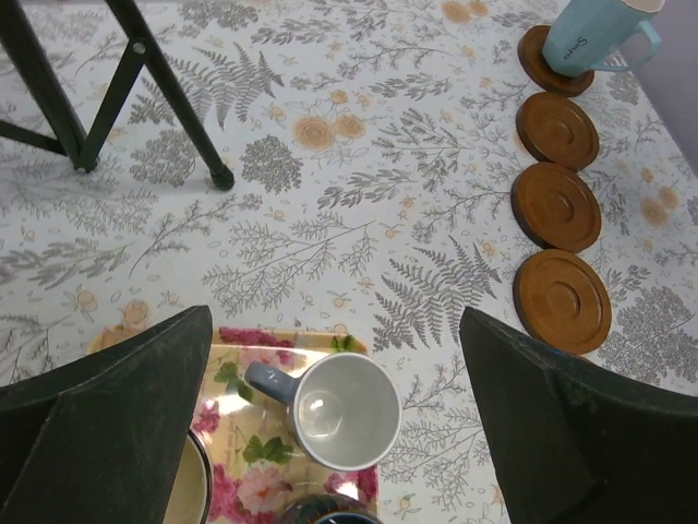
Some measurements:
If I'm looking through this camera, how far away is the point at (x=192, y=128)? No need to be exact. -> 304 mm
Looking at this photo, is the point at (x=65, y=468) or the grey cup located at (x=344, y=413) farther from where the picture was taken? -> The grey cup located at (x=344, y=413)
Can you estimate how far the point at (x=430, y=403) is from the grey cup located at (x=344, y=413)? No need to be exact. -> 87 mm
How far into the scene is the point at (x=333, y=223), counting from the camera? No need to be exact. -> 402 mm
